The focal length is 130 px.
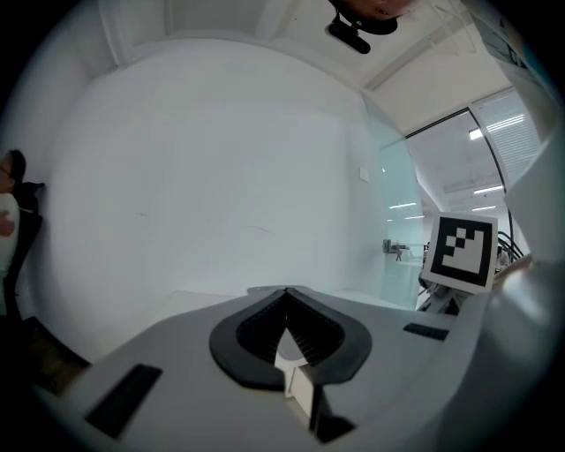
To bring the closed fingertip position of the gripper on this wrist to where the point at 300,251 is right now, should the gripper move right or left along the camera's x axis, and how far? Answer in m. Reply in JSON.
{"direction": "right", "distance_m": 0.064}

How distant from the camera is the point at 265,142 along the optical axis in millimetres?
534

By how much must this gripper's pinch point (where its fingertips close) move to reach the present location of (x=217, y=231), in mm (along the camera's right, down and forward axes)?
(-241, -29, 333)

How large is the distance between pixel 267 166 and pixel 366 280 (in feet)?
2.727

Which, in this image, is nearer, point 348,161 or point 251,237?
point 251,237

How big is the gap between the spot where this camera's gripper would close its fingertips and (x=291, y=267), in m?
0.441

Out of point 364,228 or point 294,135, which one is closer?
point 294,135

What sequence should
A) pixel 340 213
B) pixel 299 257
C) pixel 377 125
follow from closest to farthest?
pixel 299 257
pixel 340 213
pixel 377 125

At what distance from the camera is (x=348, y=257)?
2.132 ft

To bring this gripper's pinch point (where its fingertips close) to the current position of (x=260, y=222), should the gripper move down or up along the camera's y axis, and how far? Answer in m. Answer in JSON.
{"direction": "up", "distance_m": 0.061}

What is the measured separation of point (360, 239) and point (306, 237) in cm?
36.2

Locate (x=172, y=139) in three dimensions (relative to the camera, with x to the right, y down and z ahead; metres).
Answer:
(-0.450, -0.350, 0.392)

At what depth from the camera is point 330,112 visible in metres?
0.717

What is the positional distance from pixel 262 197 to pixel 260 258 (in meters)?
0.236

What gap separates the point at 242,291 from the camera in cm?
45.2

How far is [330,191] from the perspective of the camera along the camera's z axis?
63.9 centimetres

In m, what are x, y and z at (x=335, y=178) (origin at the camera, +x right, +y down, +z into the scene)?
(0.279, -0.246, 0.661)

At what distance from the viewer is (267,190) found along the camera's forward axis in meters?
0.523

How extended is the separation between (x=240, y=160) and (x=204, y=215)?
10.19 inches

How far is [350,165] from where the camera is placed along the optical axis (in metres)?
0.715

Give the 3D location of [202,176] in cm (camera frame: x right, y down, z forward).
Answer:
(-30.0, -18.2, 43.6)

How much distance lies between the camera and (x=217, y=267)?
43.1 centimetres

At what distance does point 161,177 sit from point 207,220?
24.6 centimetres

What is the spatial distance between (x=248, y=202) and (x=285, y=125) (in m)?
0.447

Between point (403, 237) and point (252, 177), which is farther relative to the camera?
point (403, 237)

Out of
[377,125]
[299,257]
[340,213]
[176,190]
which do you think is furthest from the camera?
[377,125]

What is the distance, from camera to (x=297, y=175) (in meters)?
0.578
